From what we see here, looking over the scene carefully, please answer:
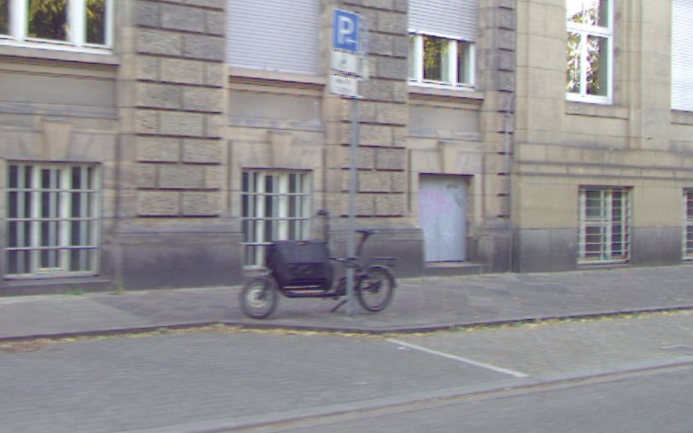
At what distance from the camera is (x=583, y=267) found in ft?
54.3

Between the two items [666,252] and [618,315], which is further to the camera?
[666,252]

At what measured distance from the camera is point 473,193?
51.4 feet

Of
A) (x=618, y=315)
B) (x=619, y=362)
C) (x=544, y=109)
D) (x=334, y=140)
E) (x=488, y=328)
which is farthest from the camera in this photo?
(x=544, y=109)

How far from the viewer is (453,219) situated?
51.2 ft

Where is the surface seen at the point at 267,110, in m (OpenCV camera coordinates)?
(-1.18, -1.50, 12.83)

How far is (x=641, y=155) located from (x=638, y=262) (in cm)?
205

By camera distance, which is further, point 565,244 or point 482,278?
point 565,244

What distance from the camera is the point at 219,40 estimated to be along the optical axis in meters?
11.9

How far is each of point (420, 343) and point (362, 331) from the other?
688 mm

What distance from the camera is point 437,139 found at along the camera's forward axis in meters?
14.9

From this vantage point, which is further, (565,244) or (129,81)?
(565,244)

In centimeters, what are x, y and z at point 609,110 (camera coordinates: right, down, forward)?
(490, -197, 1786)

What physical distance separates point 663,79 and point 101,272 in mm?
13156

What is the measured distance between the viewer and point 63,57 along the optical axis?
10570 mm

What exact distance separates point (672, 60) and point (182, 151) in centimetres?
1219

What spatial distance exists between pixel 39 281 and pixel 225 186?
124 inches

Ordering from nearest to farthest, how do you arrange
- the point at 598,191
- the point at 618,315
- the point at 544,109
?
the point at 618,315 → the point at 544,109 → the point at 598,191

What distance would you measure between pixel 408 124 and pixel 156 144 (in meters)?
4.89

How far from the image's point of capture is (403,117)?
14673mm

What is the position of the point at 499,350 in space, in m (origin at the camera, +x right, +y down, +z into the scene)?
(1.41, 1.22, 8.81)

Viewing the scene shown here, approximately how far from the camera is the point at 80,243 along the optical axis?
1090 centimetres

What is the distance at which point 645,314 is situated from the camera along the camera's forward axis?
11781 millimetres
